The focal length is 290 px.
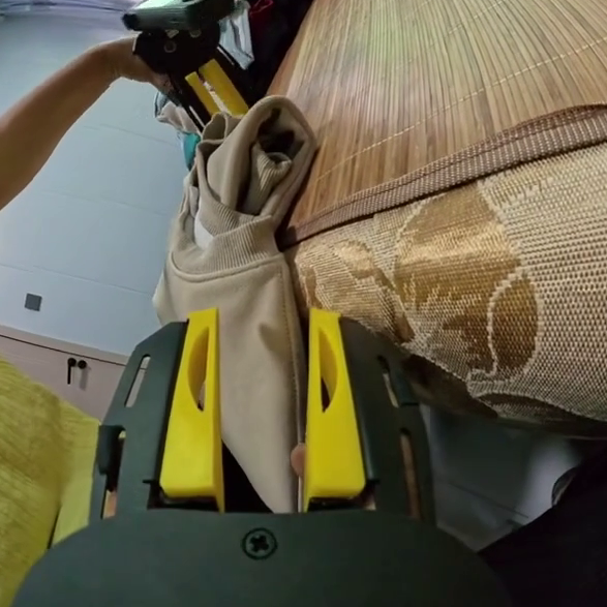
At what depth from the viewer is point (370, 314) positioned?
9.29 inches

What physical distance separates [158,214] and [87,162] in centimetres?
77.7

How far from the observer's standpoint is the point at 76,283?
1.764m

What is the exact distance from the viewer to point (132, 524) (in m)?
0.040

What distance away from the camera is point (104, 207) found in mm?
1863

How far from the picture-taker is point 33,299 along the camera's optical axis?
62.09 inches

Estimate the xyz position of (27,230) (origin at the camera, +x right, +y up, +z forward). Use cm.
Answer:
(-208.9, 63.0, 152.9)

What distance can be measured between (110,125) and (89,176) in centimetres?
51.0

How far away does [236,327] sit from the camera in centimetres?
30.5

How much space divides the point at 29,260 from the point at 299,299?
242.8 centimetres

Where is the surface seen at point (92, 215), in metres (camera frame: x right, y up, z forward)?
(-1.615, 0.729, 1.814)

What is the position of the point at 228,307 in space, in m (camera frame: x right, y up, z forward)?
(-0.084, -0.004, 0.315)

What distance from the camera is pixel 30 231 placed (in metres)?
1.544

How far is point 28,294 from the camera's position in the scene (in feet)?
5.092

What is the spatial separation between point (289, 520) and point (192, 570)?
21 millimetres

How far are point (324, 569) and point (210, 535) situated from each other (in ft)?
0.073

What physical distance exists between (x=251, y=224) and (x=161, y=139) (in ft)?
8.195

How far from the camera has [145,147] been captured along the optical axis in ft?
6.602
